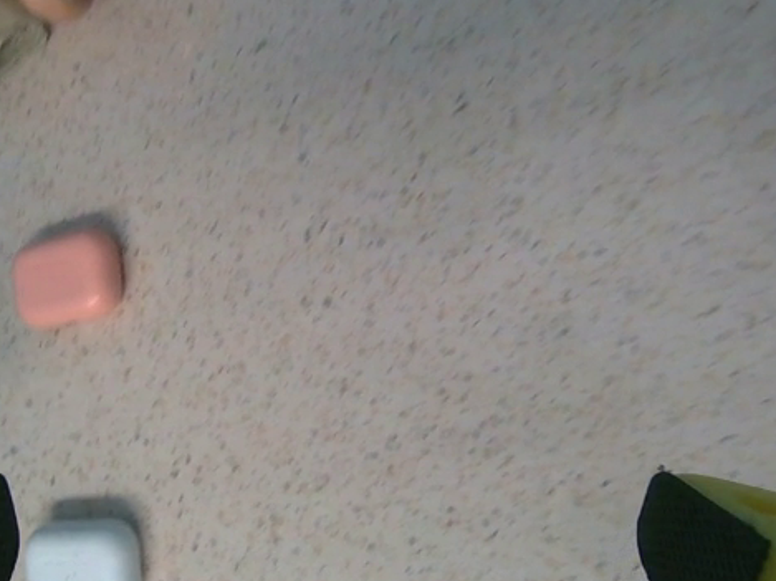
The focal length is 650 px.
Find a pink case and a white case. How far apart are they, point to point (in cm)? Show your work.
Pink case: at (68, 280), depth ≈ 31.1 cm
White case: at (85, 568), depth ≈ 29.4 cm
Gap in the image plane ≈ 13.2 cm
Depth gap = 31.1 − 29.4 = 1.7 cm
Distance = √(gap in the image plane² + depth gap²) = √(13.2² + 1.7²) = 13.3 cm
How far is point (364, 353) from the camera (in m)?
0.281
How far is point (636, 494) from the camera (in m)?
0.241
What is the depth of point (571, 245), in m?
0.257
